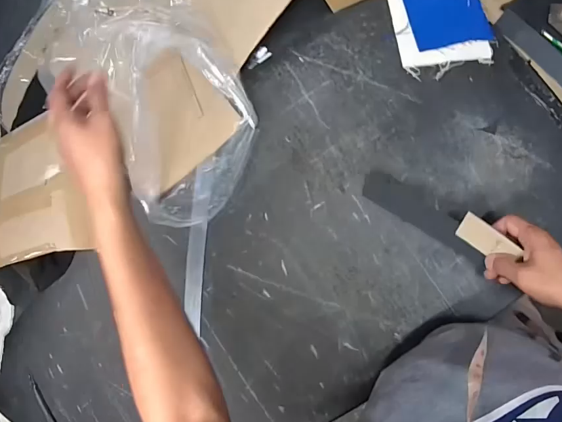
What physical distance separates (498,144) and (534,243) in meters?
0.173

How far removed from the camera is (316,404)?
0.529 m

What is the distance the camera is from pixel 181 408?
0.328 meters

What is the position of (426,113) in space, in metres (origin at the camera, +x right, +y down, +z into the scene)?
(0.193, -0.136, 0.513)

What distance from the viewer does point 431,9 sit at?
0.510m

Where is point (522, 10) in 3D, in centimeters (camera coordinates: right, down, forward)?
(34.3, -31.7, 47.5)

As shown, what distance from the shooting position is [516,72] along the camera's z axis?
0.476 m

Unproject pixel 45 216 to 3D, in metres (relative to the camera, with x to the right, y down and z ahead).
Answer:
(-0.412, -0.001, 0.614)

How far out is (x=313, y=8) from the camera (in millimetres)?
568

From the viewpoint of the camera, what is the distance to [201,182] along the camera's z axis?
608mm

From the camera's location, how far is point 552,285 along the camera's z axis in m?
0.337

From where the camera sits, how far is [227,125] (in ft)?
2.028

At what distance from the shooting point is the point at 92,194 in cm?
34.8
